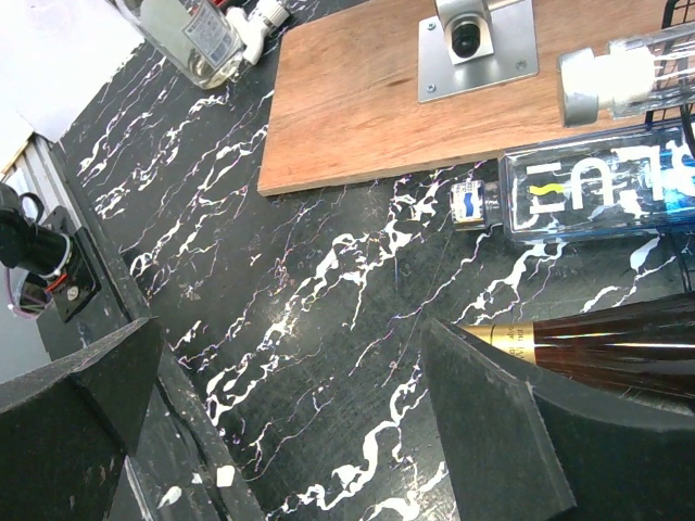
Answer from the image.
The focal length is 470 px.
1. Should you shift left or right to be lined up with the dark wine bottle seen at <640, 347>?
Pretty sure it's right.
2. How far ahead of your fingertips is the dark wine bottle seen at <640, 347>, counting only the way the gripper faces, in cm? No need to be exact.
Approximately 4 centimeters.
